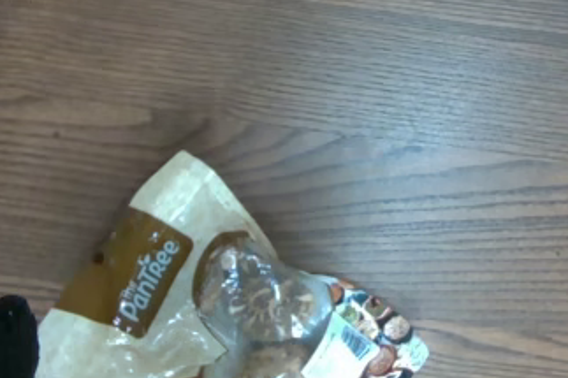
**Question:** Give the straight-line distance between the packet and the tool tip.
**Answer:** Approximately 28.6 cm

